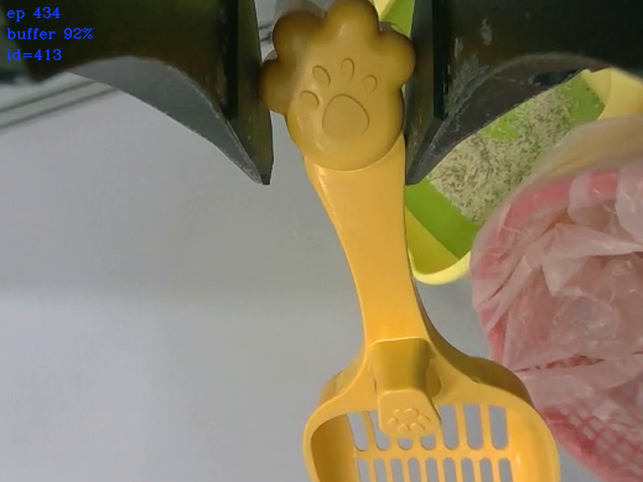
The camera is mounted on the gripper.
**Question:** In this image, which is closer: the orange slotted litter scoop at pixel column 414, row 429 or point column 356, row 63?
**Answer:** Point column 356, row 63

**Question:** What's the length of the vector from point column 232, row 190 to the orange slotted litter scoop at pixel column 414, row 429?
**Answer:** 61.9 centimetres

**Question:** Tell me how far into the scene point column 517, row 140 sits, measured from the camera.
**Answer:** 52.8 centimetres

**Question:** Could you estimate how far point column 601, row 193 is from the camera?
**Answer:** 24.2 centimetres

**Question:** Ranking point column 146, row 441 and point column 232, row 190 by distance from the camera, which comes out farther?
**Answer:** Point column 232, row 190

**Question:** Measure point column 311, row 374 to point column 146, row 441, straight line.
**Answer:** 21.0 centimetres

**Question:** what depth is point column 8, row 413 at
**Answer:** 54.8 centimetres

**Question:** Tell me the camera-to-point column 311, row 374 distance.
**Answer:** 63.5 centimetres

